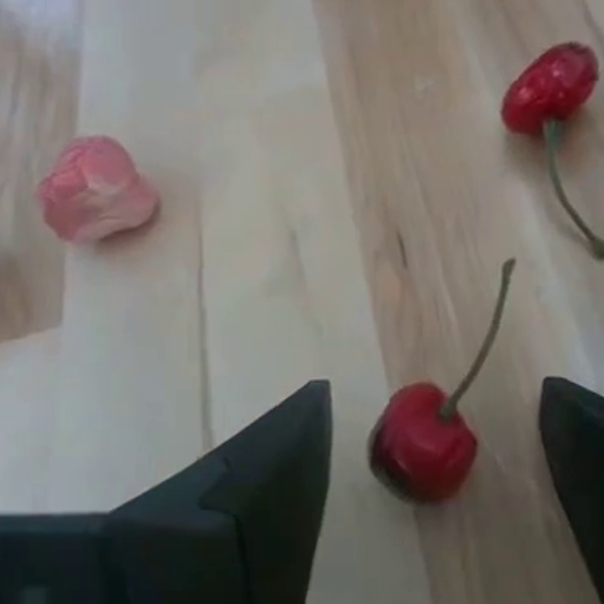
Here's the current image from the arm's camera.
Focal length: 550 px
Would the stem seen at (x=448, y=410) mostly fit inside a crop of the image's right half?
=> Yes.
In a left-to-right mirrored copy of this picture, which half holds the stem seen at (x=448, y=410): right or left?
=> Left.
